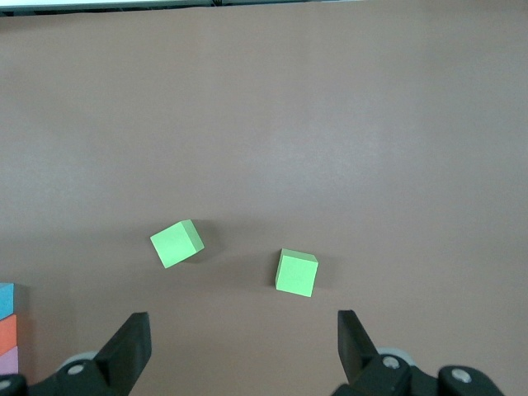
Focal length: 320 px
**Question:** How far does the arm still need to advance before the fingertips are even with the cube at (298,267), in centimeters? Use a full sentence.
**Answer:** The gripper's remaining advance to be level with the cube at (298,267) is 36.1cm.

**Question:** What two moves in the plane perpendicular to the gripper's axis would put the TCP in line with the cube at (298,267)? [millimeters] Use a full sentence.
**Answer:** Aligning the claw with the cube at (298,267) in the end effector's frame takes 68mm right and 97mm down.

